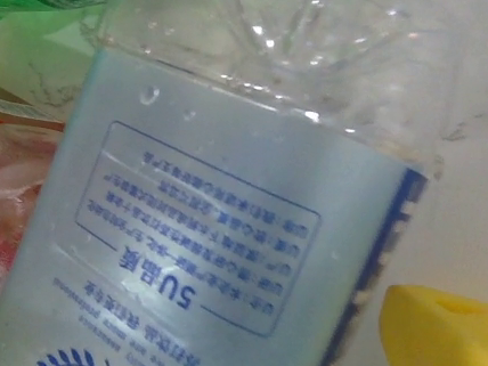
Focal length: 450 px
[request] Estimate the left/right move needed to align the gripper with the bottle at column 232, row 189.
[reply] 0.7 cm to the right.
[request] Which way in the onboard image, up or down, gets the tool pointing at the bottle at column 232, row 189?
[reply] Up.
[request] Give me the depth of the bottle at column 232, row 189.
[reply] Approx. 6.3 cm.
